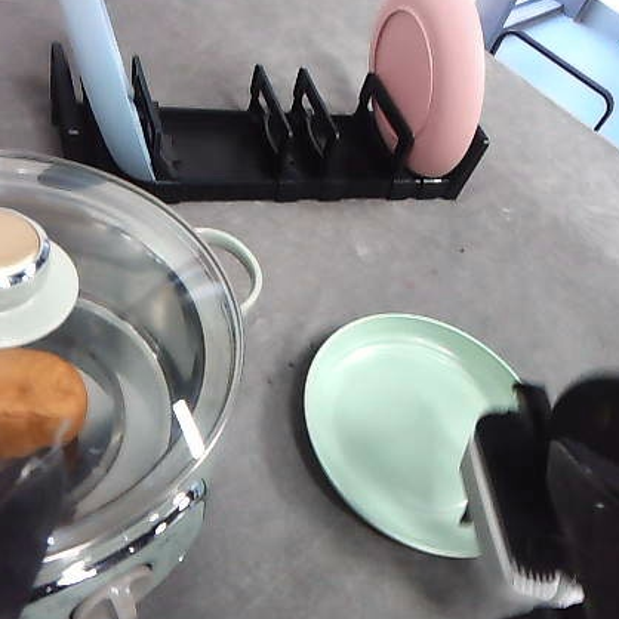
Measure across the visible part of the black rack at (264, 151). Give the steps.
Physical size ~ 11.0 cm
Opposite edges: (259, 199), (270, 84)
Size in the image = sqrt((270 - 259)**2 + (199 - 84)**2) = 116 px
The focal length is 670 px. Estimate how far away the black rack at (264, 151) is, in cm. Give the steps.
Depth = focal length * physical size / size in the image = 670 * 11.0 / 116 = 63.5 cm
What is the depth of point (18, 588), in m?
0.10
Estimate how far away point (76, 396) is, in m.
0.37
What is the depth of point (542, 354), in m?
0.63
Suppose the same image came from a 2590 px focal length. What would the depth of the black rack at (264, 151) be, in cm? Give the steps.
Depth = focal length * physical size / size in the image = 2590 * 11.0 / 116 = 245.6 cm
